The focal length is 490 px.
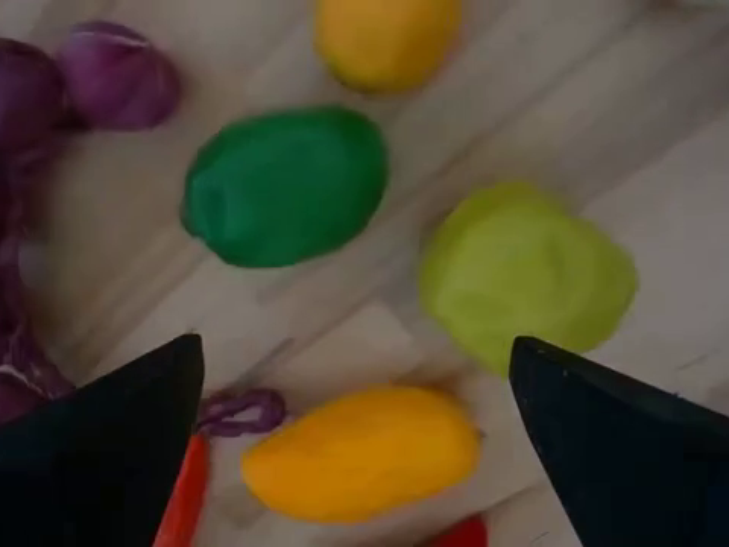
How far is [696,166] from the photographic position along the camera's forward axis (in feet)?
0.696

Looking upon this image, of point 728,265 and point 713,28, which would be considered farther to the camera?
point 728,265

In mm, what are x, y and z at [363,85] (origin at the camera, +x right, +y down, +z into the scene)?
(-1, -68, 180)

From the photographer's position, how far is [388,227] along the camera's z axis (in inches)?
9.24

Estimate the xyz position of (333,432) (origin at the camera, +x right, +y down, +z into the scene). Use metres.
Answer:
(-0.015, 0.075, 0.230)

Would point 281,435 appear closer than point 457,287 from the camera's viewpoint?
No

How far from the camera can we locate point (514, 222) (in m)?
0.169

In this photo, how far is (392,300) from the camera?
0.809 feet

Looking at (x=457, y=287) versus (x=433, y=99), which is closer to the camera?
(x=457, y=287)

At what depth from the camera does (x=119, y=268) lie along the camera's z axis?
259 millimetres

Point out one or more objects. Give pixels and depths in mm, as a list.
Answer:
- yellow-green lime-like fruit (527,271): 168 mm
- dark green pepper (286,187): 172 mm
- yellow pepper (360,450): 225 mm

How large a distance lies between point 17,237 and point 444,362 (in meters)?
0.223

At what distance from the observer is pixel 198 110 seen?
22.6 cm

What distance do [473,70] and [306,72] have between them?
0.234 ft

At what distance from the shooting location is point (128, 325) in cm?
27.0

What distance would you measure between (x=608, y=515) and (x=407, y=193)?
0.166m

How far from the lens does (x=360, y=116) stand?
0.186 meters

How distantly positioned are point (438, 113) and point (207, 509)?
0.902 ft
